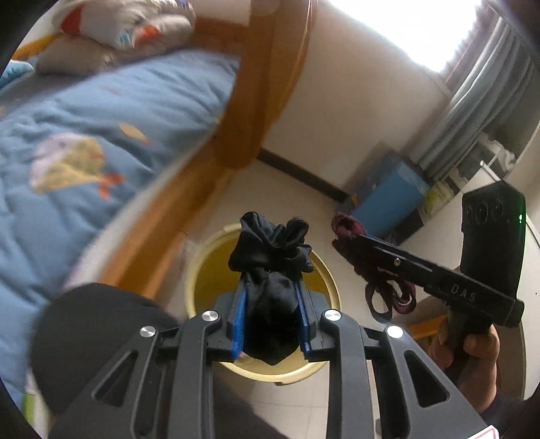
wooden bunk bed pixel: (x=256, y=101)
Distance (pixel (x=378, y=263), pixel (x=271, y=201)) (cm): 79.1
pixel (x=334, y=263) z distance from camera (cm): 85.2
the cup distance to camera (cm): Cup not found
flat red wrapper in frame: No
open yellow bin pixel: (x=202, y=270)
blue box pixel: (x=388, y=196)
